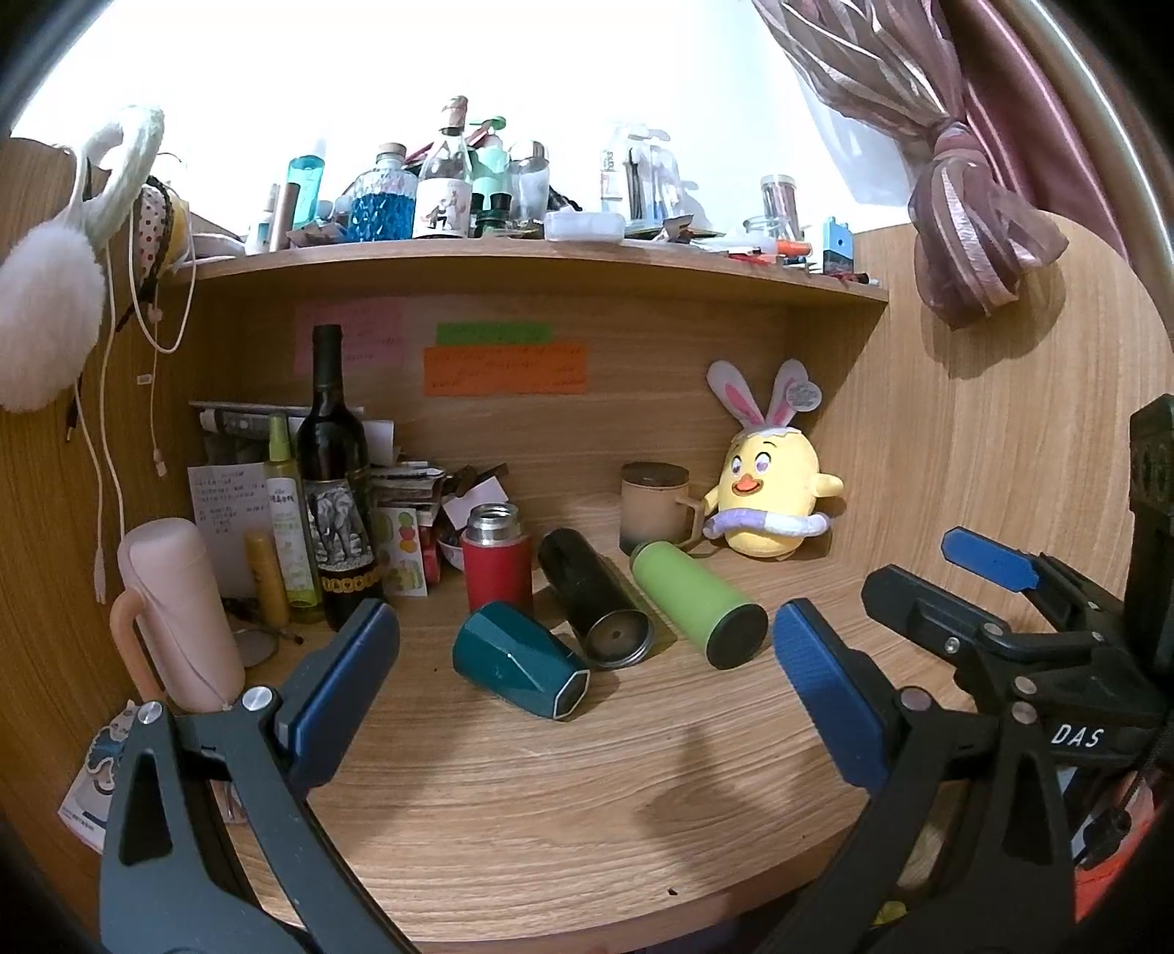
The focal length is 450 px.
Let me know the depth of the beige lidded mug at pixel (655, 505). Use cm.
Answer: Estimated at 55.5 cm.
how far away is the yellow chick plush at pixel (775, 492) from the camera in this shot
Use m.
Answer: Looks like 0.534 m.
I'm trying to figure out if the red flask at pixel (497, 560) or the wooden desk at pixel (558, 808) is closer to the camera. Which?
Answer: Pretty sure it's the wooden desk.
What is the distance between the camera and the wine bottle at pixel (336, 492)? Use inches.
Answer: It's roughly 13.8 in from the lens.
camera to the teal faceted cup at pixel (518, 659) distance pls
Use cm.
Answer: Somewhere near 30.0 cm.
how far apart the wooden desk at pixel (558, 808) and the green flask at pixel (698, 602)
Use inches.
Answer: About 8.5 in apart.
